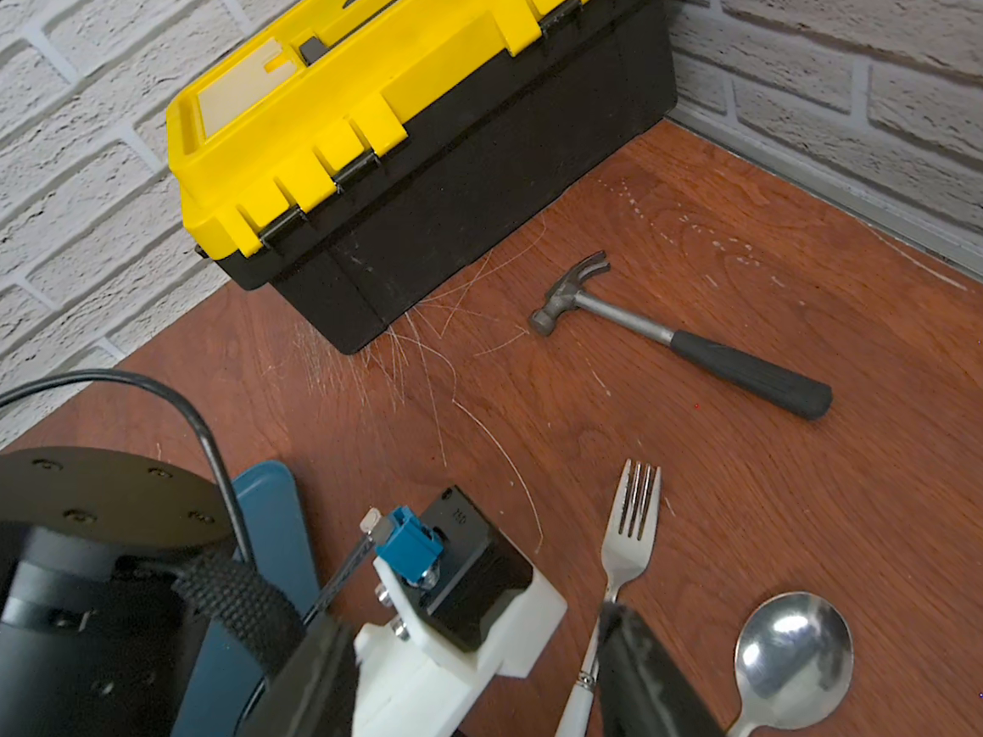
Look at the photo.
**If the gripper's shell got scuffed by the hammer located at (772,382), which side, right or left in the camera's view, would the scuff least likely be on?
A. left
B. right**
A

**To push the spoon located at (794,647) toward the fork located at (630,534), should I put my hand on the right or left side of the spoon located at (794,647), as seen from the camera?
A. left
B. right**
B

**Counting sideways only, which of the spoon located at (794,647) or the fork located at (630,534) sits farther from the left side of the frame?
A. the fork
B. the spoon**
B

